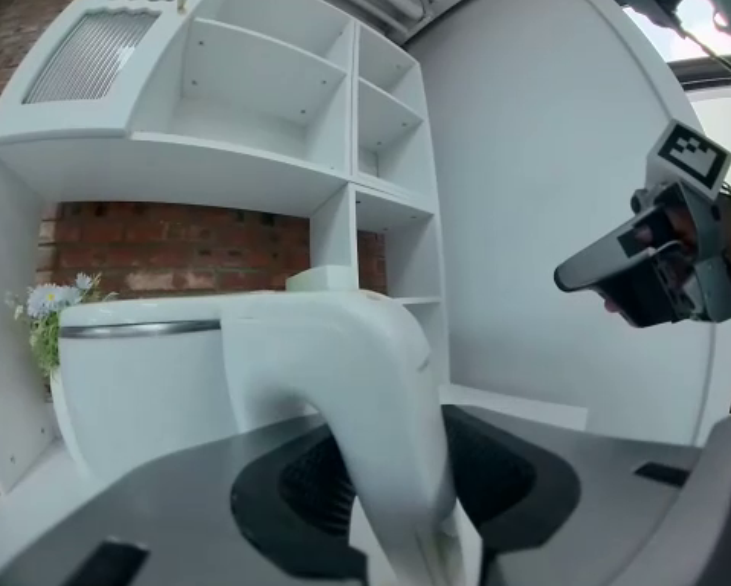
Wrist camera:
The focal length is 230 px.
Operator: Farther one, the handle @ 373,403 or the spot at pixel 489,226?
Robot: the spot at pixel 489,226
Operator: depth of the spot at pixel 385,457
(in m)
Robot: ~0.070 m
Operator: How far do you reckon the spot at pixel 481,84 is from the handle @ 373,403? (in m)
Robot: ~1.287 m
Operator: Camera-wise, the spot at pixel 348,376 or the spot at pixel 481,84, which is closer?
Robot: the spot at pixel 348,376
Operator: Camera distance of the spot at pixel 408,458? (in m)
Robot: ~0.069 m
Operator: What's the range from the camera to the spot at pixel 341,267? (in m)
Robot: ~0.415 m
